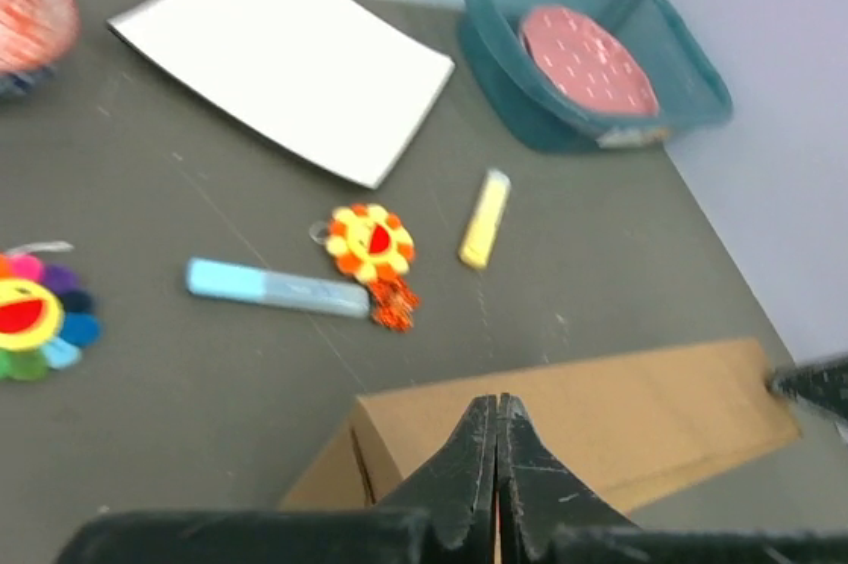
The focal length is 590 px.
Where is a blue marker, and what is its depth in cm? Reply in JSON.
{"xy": [210, 279], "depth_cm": 37.3}
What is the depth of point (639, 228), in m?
0.67
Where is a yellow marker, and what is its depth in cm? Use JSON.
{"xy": [483, 226], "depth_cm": 52.6}
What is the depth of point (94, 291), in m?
0.35
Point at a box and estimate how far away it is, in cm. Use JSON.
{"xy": [648, 423], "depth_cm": 26.3}
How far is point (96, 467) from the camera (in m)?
0.31
